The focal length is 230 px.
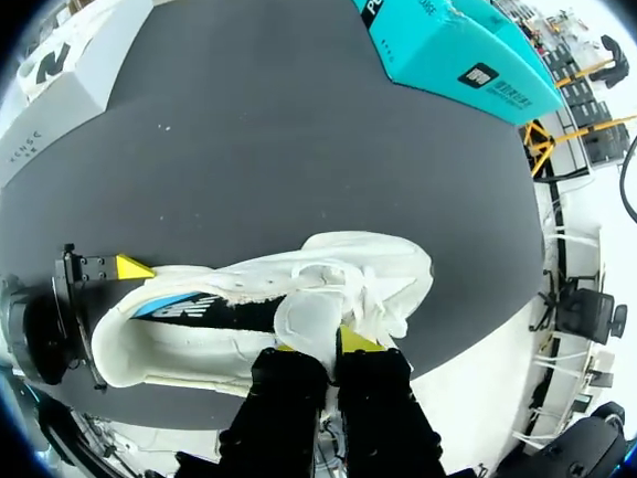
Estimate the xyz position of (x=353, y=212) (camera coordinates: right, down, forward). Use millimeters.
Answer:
(37, -28, 242)

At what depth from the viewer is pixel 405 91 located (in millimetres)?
276

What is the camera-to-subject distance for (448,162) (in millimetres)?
283

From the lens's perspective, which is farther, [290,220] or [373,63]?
[373,63]

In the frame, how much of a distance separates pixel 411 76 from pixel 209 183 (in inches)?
11.70

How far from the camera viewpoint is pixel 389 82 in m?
0.270

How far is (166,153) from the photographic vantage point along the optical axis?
198mm

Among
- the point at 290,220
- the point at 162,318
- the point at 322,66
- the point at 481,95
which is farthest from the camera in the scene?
the point at 481,95

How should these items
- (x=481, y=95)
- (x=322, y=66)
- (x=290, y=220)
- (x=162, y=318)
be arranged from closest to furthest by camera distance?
(x=162, y=318)
(x=290, y=220)
(x=322, y=66)
(x=481, y=95)

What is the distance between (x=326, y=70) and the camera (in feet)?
0.813

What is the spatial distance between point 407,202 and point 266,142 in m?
0.173

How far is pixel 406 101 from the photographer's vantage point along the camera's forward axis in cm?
27.4

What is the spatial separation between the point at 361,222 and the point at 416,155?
124 mm

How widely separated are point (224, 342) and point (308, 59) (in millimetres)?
343

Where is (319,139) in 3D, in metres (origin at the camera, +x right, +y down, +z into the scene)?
(0.000, -0.108, 0.239)

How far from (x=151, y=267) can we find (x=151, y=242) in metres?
0.025

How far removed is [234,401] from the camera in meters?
0.199

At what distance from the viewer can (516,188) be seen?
0.331 metres

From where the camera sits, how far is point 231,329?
0.604 feet

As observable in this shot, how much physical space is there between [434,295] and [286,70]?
340 millimetres

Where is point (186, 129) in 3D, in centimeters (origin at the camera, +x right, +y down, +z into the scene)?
(-14.5, -11.8, 20.4)

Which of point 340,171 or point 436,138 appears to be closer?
point 340,171

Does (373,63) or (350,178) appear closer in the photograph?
(350,178)
